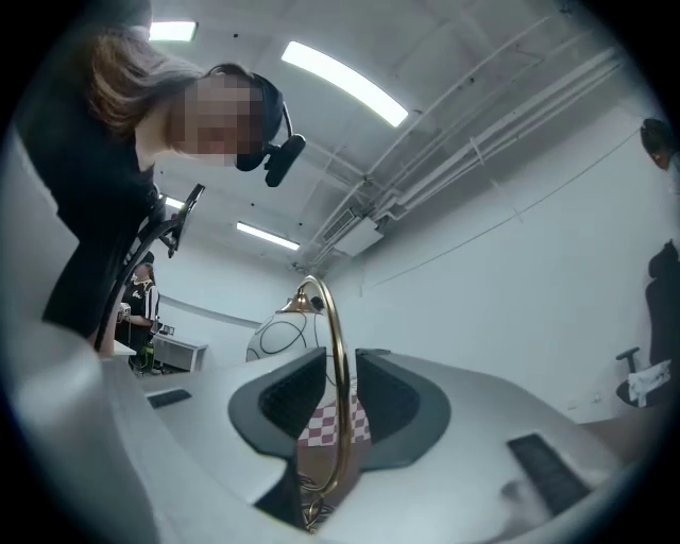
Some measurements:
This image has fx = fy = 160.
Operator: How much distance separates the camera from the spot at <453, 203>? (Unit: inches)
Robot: About 71.6 inches from the camera.
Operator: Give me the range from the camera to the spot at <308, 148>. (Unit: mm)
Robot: The camera is 1964 millimeters from the spot at <308, 148>.
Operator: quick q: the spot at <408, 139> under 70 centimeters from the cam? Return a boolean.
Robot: false
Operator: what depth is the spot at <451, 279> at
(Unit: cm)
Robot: That's 165.8 centimeters.
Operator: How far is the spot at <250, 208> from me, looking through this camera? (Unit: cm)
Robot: Maybe 286.7 centimeters.
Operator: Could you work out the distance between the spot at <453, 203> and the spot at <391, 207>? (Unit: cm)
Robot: Around 86.4 centimeters, point to point.
